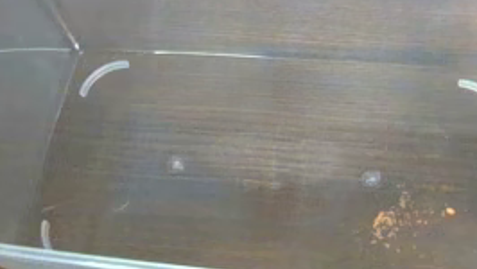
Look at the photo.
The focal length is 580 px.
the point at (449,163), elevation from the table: 0.000 m
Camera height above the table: 0.316 m
